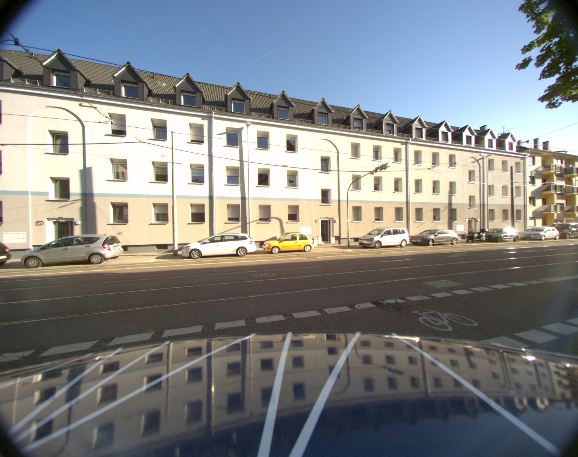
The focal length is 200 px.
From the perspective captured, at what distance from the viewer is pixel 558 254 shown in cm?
1035

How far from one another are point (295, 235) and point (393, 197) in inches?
501

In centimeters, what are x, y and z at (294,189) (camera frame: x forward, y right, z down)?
(1777, 42, -360)

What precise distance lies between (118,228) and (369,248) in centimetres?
1834

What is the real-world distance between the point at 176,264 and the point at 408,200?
21.8 metres

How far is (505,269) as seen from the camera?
751 centimetres

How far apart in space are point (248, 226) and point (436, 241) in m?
16.3

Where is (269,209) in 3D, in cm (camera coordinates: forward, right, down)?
(1749, -177, -180)

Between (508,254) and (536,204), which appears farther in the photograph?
(536,204)

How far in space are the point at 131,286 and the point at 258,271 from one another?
4.21 m

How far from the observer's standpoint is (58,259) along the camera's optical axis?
34.2ft

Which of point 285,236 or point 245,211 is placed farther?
point 245,211

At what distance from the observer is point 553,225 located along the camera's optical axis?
75.0 ft

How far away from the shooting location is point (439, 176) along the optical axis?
22581mm

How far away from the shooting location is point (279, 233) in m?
17.4

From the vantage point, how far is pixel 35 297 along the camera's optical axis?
5601 millimetres

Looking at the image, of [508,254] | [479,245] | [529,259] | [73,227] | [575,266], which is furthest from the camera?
[479,245]

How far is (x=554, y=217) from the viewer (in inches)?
1167

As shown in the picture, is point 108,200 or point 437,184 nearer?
point 108,200

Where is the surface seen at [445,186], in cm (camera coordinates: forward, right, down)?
(2287, 1748, -495)

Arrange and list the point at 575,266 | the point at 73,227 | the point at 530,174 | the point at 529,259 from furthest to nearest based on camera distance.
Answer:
1. the point at 530,174
2. the point at 73,227
3. the point at 529,259
4. the point at 575,266

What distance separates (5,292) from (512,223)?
37.6 metres

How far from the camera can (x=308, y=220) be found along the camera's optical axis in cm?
1815
